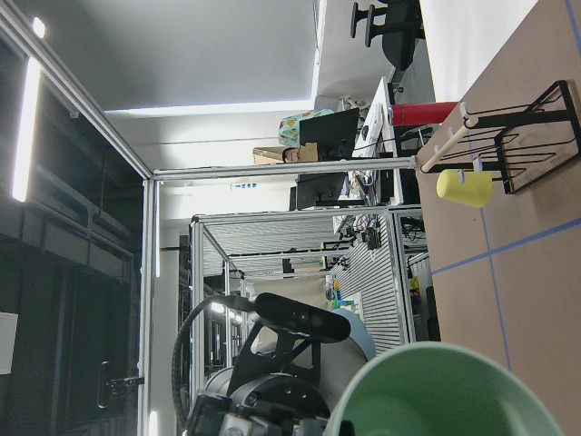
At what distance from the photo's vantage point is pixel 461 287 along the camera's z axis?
1.147 metres

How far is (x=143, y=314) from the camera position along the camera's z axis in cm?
132.0

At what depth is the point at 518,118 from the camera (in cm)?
66.3

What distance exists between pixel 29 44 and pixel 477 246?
1056mm

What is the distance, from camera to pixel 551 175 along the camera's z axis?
742 millimetres

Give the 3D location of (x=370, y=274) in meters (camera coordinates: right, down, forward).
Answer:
(0.466, 0.339, 2.439)

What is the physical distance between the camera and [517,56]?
0.822m

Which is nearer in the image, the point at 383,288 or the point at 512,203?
the point at 512,203

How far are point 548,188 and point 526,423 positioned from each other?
69.9 centimetres

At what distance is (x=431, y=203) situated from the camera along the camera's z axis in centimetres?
133.2

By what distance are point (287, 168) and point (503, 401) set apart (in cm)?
129.3

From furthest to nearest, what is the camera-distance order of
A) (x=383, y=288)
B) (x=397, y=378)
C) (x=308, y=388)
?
(x=383, y=288)
(x=308, y=388)
(x=397, y=378)

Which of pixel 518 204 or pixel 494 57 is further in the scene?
pixel 494 57

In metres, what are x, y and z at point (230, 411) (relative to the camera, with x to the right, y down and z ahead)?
(-0.034, 0.109, 0.234)

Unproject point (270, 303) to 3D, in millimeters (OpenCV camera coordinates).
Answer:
(-16, 72, 344)

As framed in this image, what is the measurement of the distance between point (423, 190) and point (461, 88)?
33.6 cm

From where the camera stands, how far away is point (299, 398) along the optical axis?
1.047 feet

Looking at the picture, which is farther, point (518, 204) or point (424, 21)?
point (424, 21)

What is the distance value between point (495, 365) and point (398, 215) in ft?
6.281

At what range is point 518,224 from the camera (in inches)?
33.64

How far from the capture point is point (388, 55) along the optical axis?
9.847 ft

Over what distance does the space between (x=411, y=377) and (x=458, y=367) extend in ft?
0.074

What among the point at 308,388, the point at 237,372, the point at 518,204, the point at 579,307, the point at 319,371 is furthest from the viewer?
the point at 518,204
